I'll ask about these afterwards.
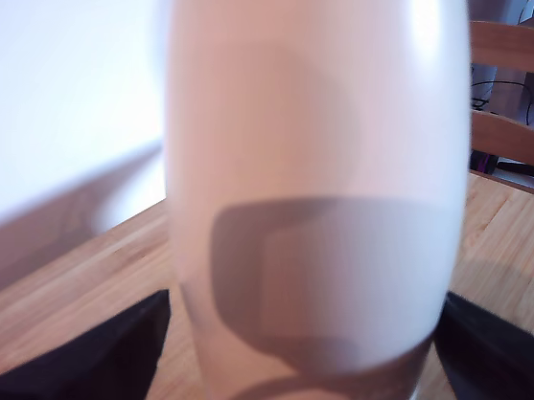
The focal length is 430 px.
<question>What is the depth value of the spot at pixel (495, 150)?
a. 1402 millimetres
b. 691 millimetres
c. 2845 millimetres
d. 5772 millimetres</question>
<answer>b</answer>
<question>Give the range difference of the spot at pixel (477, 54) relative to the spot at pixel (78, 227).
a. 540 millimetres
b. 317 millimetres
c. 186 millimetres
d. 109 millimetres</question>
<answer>c</answer>
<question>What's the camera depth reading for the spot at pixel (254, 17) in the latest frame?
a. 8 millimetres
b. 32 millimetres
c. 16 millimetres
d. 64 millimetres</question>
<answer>d</answer>
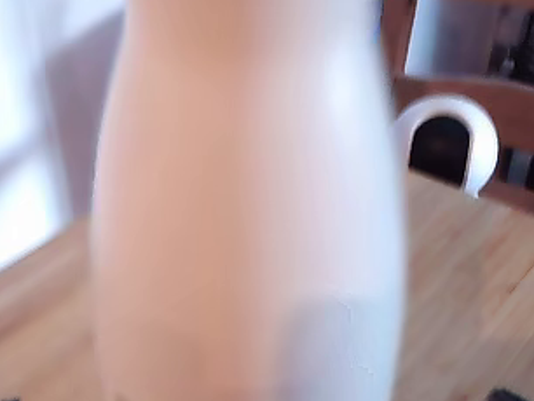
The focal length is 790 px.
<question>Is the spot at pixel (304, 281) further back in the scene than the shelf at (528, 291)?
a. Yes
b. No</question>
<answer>b</answer>
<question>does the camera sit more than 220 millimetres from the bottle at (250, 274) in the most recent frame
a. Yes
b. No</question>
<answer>b</answer>
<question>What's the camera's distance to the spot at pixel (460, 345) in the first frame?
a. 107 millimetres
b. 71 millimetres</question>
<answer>a</answer>
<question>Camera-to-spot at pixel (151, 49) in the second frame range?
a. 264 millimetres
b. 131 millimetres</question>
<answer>b</answer>
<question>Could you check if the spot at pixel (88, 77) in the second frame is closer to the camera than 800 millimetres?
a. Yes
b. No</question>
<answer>a</answer>
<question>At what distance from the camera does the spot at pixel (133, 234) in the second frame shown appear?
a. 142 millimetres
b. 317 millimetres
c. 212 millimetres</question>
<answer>a</answer>
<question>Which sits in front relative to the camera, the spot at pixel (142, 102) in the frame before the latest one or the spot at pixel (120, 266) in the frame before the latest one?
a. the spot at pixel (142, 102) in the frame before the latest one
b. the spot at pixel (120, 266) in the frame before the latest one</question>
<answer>b</answer>
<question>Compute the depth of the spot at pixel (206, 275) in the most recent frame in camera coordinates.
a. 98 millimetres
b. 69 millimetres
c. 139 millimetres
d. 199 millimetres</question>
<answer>c</answer>
